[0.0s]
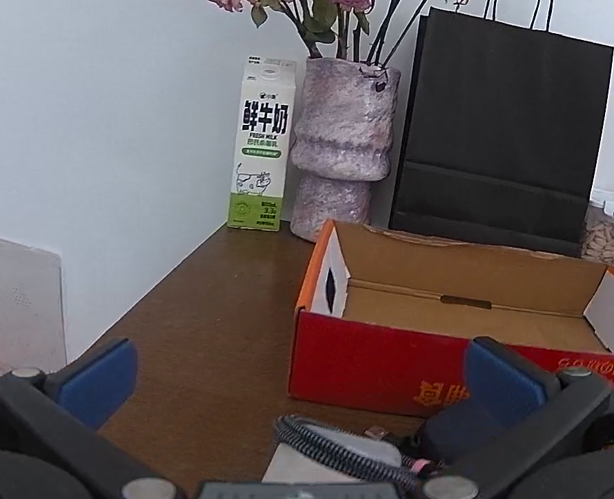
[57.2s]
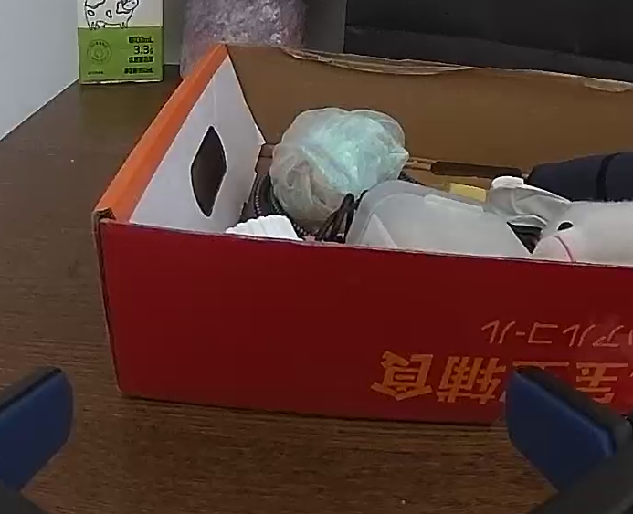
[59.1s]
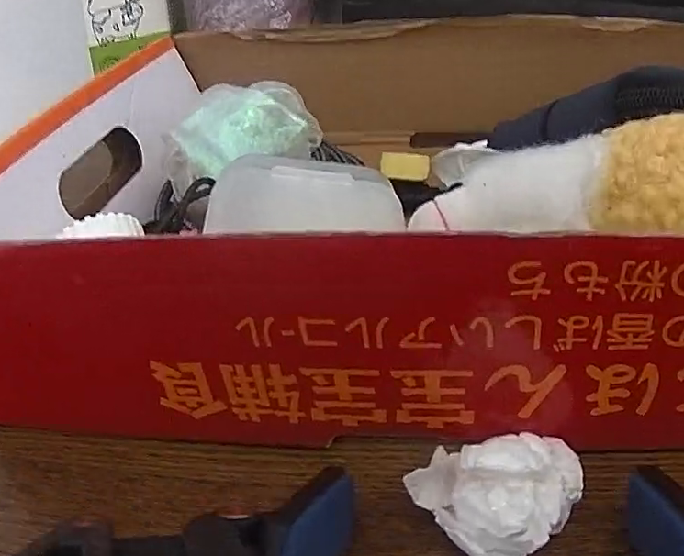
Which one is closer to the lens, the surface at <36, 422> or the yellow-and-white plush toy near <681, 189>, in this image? yellow-and-white plush toy near <681, 189>
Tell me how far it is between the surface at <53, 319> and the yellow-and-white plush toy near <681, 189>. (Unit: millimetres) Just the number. 155
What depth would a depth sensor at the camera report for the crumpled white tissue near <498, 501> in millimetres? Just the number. 136
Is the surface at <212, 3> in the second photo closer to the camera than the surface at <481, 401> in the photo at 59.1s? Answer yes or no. no
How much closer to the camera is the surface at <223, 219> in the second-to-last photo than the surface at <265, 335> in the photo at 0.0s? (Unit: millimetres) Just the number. 133
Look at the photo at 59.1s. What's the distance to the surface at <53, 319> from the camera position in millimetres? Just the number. 168
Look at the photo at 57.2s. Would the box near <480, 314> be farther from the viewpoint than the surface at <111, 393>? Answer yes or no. no
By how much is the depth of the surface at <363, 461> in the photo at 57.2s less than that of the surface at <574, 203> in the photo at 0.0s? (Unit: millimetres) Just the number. 377
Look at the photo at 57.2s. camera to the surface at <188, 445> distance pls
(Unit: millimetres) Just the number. 209
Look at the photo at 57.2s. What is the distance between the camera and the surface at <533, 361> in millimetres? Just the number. 204
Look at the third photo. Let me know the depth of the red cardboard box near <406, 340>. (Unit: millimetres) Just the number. 151
